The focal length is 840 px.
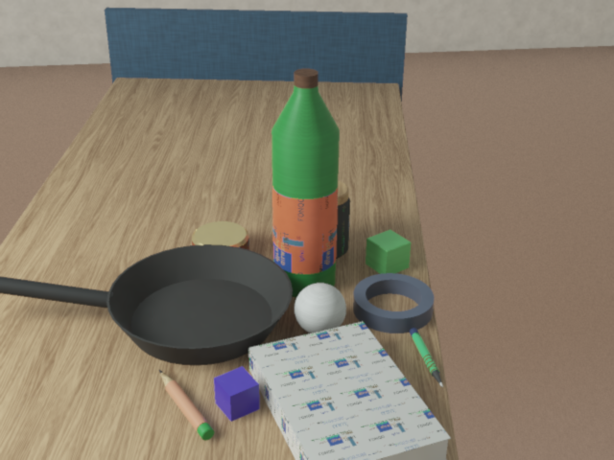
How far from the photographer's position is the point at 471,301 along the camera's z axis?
2287 mm

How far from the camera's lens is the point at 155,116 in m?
1.73

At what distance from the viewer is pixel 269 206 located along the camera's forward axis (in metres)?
1.39

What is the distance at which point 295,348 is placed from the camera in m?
1.01

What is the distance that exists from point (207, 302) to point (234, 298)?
0.04 meters

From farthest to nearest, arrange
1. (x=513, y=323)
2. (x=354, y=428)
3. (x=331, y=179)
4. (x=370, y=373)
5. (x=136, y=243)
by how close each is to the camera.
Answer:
(x=513, y=323) → (x=136, y=243) → (x=331, y=179) → (x=370, y=373) → (x=354, y=428)

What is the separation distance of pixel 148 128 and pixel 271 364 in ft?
2.71

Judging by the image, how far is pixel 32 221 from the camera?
134.1cm

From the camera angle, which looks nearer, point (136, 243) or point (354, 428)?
point (354, 428)

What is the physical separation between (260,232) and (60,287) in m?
0.35

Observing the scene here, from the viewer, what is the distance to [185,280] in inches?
46.80

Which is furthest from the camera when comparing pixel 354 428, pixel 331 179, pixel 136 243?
pixel 136 243

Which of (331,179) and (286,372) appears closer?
(286,372)

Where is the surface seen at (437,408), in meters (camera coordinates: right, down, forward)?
(0.152, 0.207, 0.969)

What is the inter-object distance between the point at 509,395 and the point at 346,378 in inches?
43.43

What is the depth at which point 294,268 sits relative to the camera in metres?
1.14

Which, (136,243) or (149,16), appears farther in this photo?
(149,16)

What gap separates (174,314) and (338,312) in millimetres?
225

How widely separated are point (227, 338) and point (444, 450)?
1.060ft

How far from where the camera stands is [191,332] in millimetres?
1085

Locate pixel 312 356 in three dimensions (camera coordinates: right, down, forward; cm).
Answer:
(0.6, 15.0, 99.6)

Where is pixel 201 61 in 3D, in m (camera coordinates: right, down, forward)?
(-0.239, -0.382, 1.901)

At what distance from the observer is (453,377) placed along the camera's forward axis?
6.596 ft
